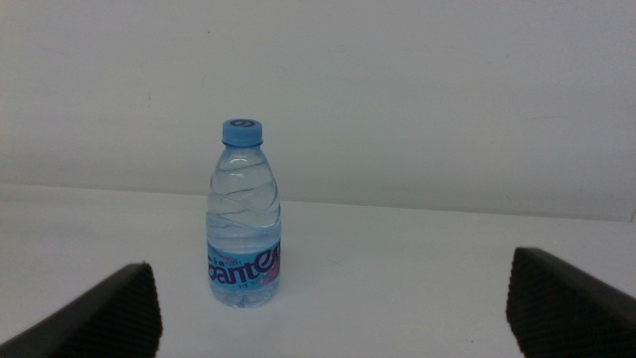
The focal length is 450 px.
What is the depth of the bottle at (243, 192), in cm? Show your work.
Actual size ≈ 16.5 cm
Edge pixels: (243, 119), (243, 306)
Size in the image = 306 - 119 = 187 px
Distance = focal length · actual size / size in the image = 450 · 16.5 / 187 = 39.7 cm
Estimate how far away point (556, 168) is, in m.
0.63
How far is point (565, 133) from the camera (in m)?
0.61
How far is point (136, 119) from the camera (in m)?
0.62
